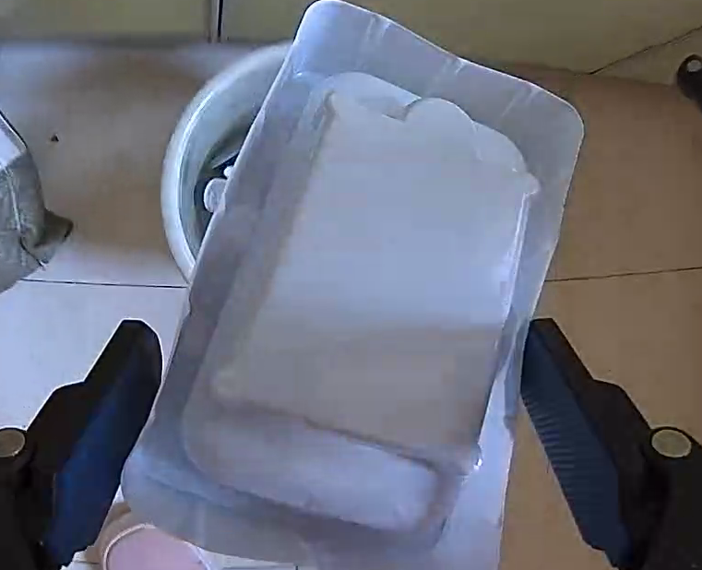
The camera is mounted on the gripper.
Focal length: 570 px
Quick one: depth of the bin at (200, 142)? 0.326 metres
What's the distance to the spot at pixel (306, 175) from the camera position? 0.107 metres
What is the true 3D distance from the bin at (200, 142) to the spot at pixel (284, 546)? 0.270 metres
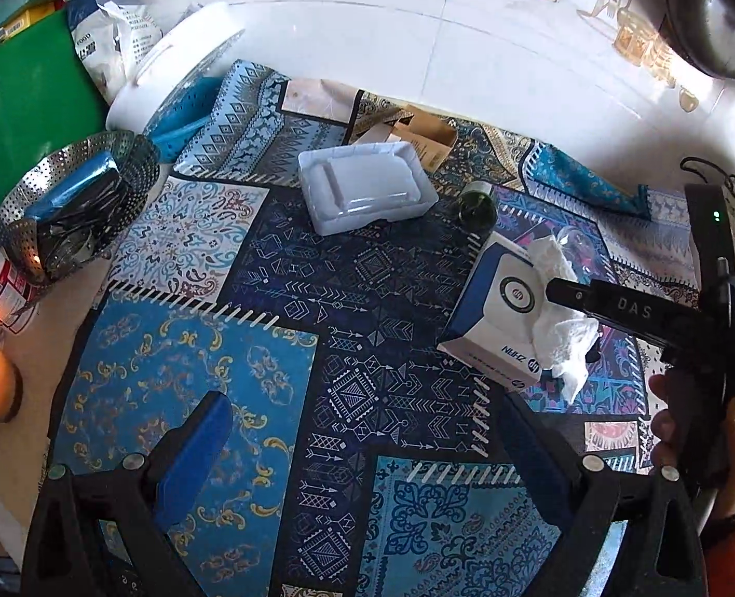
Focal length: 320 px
Quick one: depth of the spot at pixel (466, 395)? 0.210 metres
What's the distance to the towel at (562, 340) from the camera position? 0.193 metres
What is the true 3D distance from the towel at (562, 340) to the white plastic tray at (363, 186)? 0.197 metres
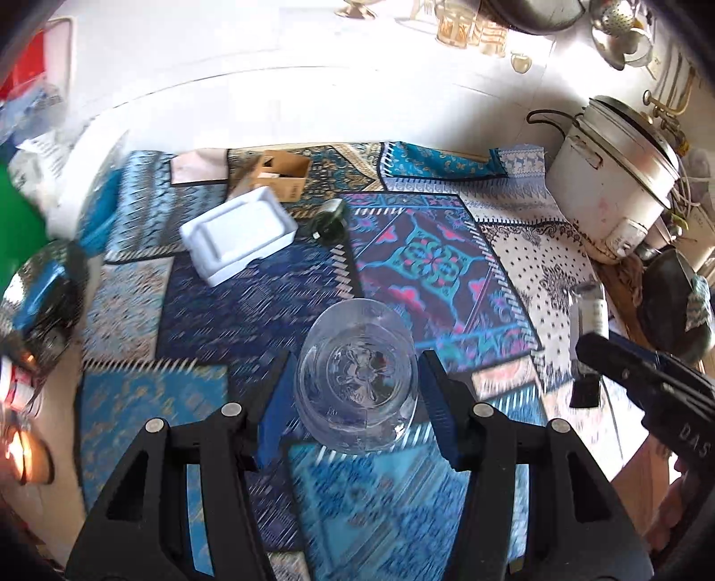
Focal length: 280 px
Quick one: depth of the spot at pixel (326, 455)? 0.188 metres
What's the distance to the white foam tray at (239, 233) from the camera position? 0.265 metres
What is the true 3D distance from the white foam tray at (239, 233) to the patterned cloth at (429, 259)? 0.218 metres
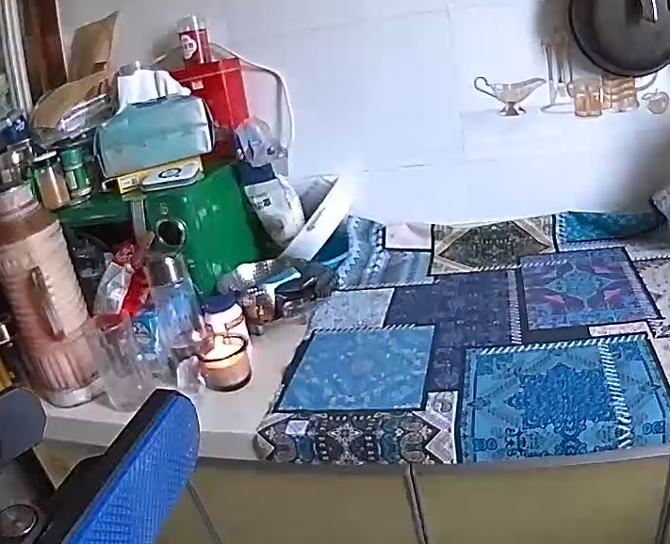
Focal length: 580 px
Quick one: depth of the spot at pixel (608, 540)? 0.681 metres
What's the distance to the spot at pixel (117, 373) from the camera position? 0.783 metres
What is the true 3D distance from the spot at pixel (117, 373) to the spot at pixel (608, 540)? 0.724 metres
